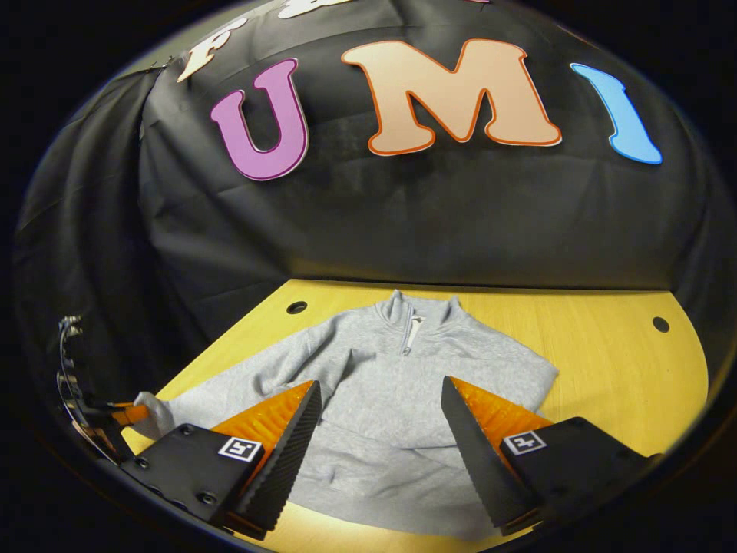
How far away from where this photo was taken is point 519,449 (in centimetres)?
5.3

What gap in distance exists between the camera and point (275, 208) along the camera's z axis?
54.1 cm

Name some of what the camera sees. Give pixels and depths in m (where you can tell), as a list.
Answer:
- yellow wooden table [616,361]
- grey zip-neck sweatshirt [385,392]: 0.302 m

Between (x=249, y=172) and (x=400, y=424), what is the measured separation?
629 mm

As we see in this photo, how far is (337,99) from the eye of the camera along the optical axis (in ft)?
1.186

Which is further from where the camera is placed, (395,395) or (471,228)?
(471,228)

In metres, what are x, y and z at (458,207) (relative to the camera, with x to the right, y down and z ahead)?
(0.171, -0.150, 0.434)

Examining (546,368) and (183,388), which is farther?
(183,388)

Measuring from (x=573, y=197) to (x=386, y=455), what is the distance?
55.8cm

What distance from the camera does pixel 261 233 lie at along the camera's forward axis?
59.2 centimetres

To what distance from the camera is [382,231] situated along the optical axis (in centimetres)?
51.7

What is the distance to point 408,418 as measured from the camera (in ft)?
0.820

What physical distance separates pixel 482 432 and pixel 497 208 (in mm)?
439

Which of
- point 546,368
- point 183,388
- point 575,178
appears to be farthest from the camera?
point 183,388

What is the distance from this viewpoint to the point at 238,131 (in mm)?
418

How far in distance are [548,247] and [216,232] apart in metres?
0.821

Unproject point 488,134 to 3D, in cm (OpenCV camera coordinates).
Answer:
(20.8, -28.8, 33.1)

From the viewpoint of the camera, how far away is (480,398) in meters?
0.106
